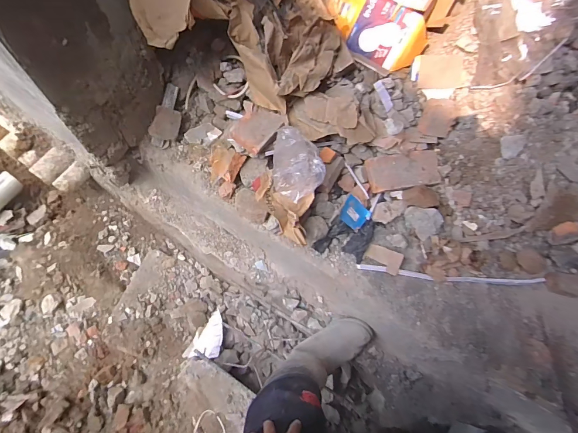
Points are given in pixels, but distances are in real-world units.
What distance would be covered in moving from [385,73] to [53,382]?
1.656 meters

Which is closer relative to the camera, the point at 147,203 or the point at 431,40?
the point at 431,40

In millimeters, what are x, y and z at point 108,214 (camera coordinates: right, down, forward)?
(-911, -10, 1742)

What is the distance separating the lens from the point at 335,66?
963 mm

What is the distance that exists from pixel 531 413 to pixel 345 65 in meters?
1.013

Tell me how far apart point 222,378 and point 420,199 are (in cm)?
85.0

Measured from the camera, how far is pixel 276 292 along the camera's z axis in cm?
123.3

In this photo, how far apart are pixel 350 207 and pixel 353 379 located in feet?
2.582

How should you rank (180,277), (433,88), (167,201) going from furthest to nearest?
(180,277), (167,201), (433,88)

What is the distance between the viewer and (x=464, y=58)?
103.3cm

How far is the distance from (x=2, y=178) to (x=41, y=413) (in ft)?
4.046

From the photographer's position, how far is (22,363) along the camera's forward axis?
4.619 feet

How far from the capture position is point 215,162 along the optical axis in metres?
1.014

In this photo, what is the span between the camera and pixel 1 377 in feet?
4.495

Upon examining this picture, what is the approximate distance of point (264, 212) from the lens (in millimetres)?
937

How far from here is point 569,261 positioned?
95.1 centimetres

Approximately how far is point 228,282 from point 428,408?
89.7 centimetres

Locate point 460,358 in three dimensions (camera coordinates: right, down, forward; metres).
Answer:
(0.426, 0.354, 0.868)

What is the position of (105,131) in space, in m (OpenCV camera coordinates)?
(-0.506, -0.232, 0.952)

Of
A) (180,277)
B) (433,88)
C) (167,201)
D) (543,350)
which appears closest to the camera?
(543,350)

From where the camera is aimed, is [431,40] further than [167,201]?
No

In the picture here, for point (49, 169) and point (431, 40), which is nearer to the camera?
point (431, 40)

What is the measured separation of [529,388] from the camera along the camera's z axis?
0.808 m
